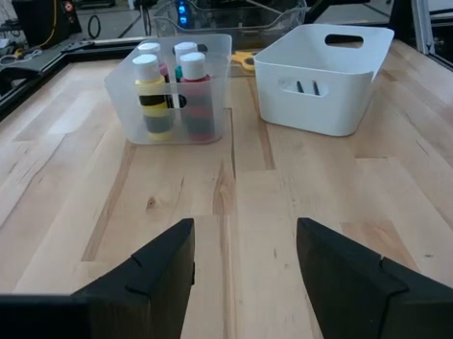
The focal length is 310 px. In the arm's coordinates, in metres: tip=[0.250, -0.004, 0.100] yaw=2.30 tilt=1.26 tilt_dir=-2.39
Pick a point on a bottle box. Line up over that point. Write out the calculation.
Bottle box: pixel (173, 86)
Where the gripper would land: below the image
Offset right in the image ≈ -0.062 m
Offset up in the image ≈ 0.253 m
Image right, in the arm's axes = (cos(yaw), sin(yaw)) = (cos(2.30), sin(2.30)) = (-0.666, 0.746)
Image up, in the arm's axes = (-sin(yaw), cos(yaw)) = (-0.746, -0.666)
Move = offset right · image right + offset up · image up = -0.062 · (-0.666, 0.746) + 0.253 · (-0.746, -0.666) = (-0.147, -0.215) m
Target = tip + move = (0.250, -0.004) + (-0.147, -0.215) = (0.103, -0.219) m
Distance to move = √((-0.147)² + (-0.215)²) = 0.260 m
Lined up before the move (within 0.02 m)? 0.260 ≥ 0.02, so no
